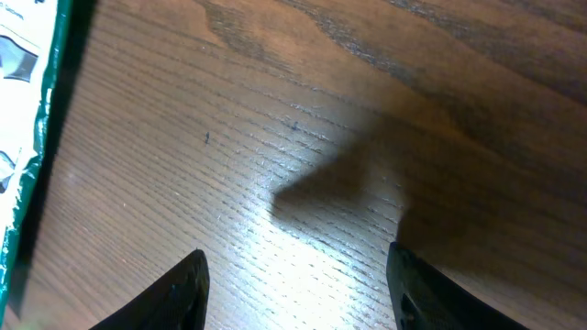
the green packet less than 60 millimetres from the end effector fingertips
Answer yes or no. no
